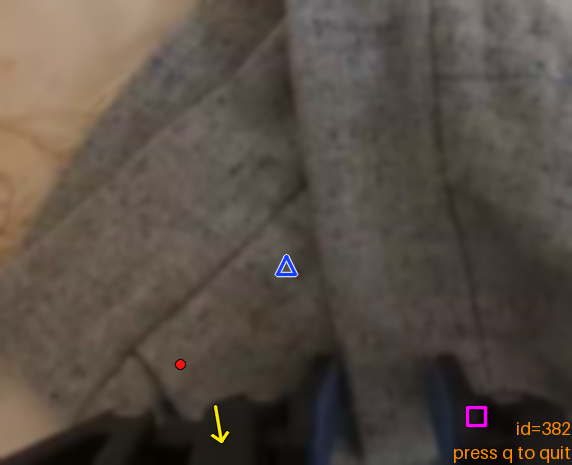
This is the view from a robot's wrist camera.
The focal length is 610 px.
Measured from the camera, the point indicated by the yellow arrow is 8.3 centimeters away.
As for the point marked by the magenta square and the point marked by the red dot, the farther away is the point marked by the red dot.
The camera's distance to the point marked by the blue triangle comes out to 12.7 centimeters.
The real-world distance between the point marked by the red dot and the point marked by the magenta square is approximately 6.6 centimeters.
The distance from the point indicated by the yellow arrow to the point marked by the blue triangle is 5.1 centimeters.
